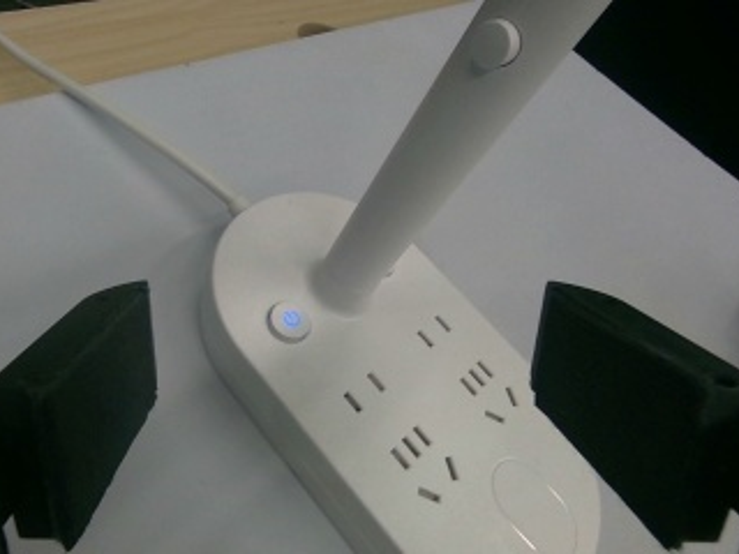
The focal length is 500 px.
what is distance of the small button near (289, 322) to the camera
[A] 18 cm [B] 41 cm [C] 12 cm [D] 27 cm
Answer: [A]
Determine whether the small button near (289, 322) is narrower than 3.2 cm.
[A] No [B] Yes
Answer: [B]
